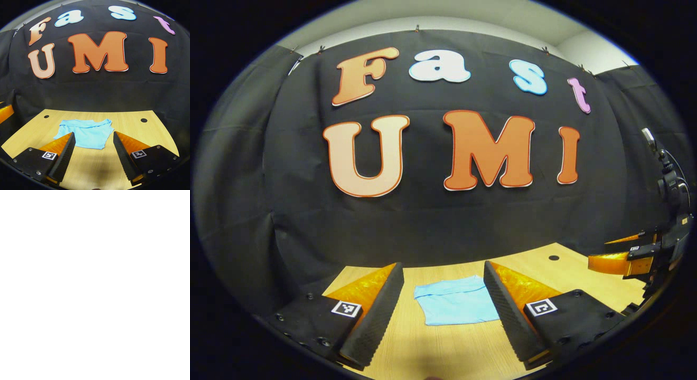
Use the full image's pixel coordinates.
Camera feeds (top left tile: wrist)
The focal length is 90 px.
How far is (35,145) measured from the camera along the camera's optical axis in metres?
0.316

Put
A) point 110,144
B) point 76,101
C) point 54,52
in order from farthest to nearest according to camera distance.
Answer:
1. point 76,101
2. point 54,52
3. point 110,144

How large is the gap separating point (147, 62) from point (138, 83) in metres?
0.179

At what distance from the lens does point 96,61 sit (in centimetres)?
49.3

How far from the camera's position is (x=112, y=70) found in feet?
1.686

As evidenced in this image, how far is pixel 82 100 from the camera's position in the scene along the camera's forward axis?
2.198 ft

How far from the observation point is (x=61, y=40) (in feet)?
1.419

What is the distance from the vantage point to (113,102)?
2.109 ft

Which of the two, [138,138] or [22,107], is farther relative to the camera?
[22,107]

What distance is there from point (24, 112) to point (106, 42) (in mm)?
1013

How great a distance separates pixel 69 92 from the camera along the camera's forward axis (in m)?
0.642

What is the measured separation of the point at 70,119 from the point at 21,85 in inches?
26.72

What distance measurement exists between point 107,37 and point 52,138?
2.510 feet

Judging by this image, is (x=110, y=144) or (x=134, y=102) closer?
(x=110, y=144)

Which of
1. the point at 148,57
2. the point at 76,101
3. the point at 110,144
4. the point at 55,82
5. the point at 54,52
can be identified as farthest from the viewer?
the point at 76,101

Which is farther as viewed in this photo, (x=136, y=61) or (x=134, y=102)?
(x=134, y=102)

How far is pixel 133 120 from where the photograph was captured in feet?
1.771

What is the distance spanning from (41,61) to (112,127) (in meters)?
0.755

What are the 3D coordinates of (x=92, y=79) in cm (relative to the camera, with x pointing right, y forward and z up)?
(-1.5, 56.5, 11.9)

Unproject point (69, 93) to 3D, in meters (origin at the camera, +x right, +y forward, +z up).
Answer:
(-0.197, 0.651, 0.011)

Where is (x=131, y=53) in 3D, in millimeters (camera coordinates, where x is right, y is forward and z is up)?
(228, 435, 296)

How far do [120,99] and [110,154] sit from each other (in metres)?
0.444

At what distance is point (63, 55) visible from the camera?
0.492 metres
